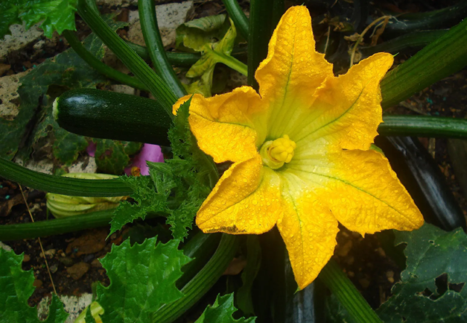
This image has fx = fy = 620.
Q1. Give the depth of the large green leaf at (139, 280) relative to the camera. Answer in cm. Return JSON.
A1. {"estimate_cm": 42.6}

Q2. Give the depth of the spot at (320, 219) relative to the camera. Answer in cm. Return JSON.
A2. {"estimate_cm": 44.4}

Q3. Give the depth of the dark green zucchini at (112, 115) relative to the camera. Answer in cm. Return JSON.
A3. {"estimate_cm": 54.6}

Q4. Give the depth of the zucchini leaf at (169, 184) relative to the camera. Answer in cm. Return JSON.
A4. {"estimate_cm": 45.7}

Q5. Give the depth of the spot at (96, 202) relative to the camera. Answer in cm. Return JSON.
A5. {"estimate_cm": 62.3}

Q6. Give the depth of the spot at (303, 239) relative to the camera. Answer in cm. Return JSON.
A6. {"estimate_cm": 43.5}

